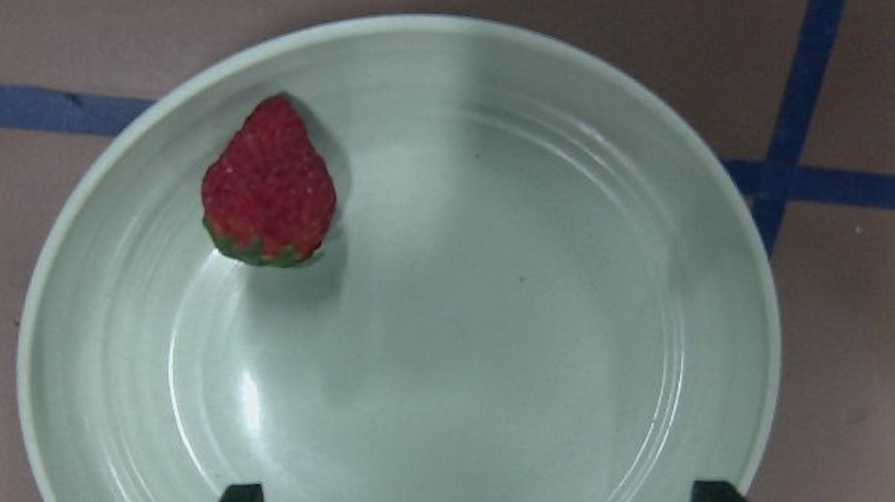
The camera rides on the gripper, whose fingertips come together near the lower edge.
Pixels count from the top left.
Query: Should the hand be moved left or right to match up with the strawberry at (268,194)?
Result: left
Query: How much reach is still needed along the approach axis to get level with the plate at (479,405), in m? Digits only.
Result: 0.046
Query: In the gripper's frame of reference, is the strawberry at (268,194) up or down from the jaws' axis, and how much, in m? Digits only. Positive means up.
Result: 0.067
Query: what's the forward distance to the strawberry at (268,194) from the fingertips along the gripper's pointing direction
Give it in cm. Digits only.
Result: 1.4
